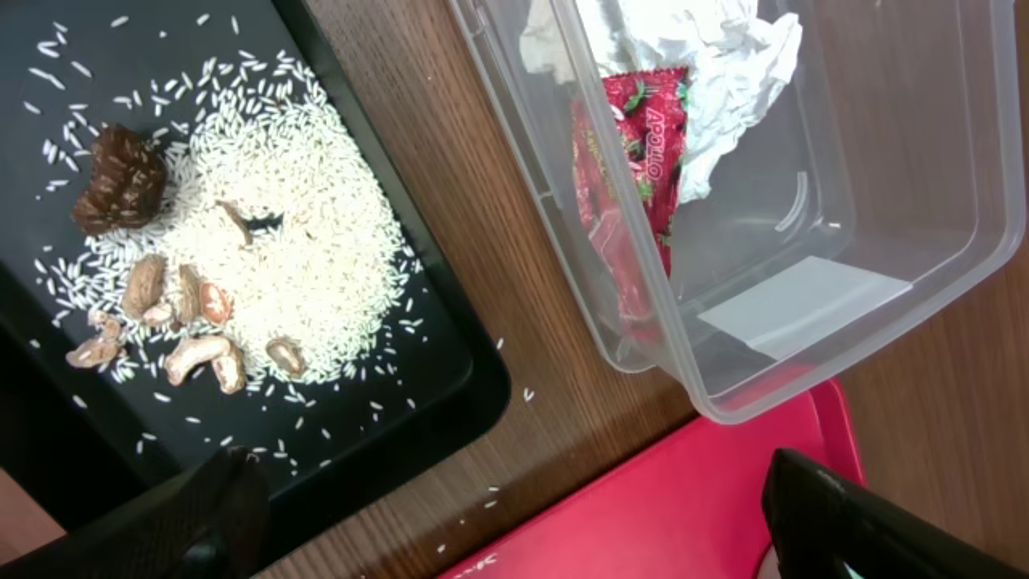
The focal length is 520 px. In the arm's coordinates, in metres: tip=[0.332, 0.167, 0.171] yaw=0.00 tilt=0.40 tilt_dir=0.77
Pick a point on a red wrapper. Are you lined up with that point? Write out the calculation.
Red wrapper: at (645, 94)
Spot straight below the gripper: (412, 295)
Error right in the picture ≈ 0.111 m
Error up in the picture ≈ 0.099 m
Picture right, in the arm's axes = (cos(yaw), sin(yaw)) = (cos(0.00), sin(0.00)) = (1.000, 0.000)
Picture up, in the arm's axes = (-sin(yaw), cos(yaw)) = (0.000, 1.000)
Move = error right * picture right + error up * picture up = 0.111 * (1.000, 0.000) + 0.099 * (0.000, 1.000) = (0.111, 0.099) m
New position = tip + move = (0.332, 0.167) + (0.111, 0.099) = (0.443, 0.266) m
Length of the move = sqrt(0.111^2 + 0.099^2) = 0.149 m
Lined up (within 0.02 m)? 0.149 >= 0.02, so no
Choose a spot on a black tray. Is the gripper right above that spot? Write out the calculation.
Black tray: at (383, 447)
Spot straight below the gripper: (412, 295)
Error right in the picture ≈ -0.018 m
Error up in the picture ≈ -0.080 m
Picture right, in the arm's axes = (cos(yaw), sin(yaw)) = (cos(0.00), sin(0.00)) = (1.000, 0.000)
Picture up, in the arm's axes = (-sin(yaw), cos(yaw)) = (0.000, 1.000)
Move = error right * picture right + error up * picture up = -0.018 * (1.000, 0.000) + (-0.080) * (0.000, 1.000) = (-0.018, -0.080) m
New position = tip + move = (0.332, 0.167) + (-0.018, -0.080) = (0.314, 0.087) m
Length of the move = sqrt((-0.018)^2 + (-0.080)^2) = 0.082 m
Lined up (within 0.02 m)? 0.082 >= 0.02, so no
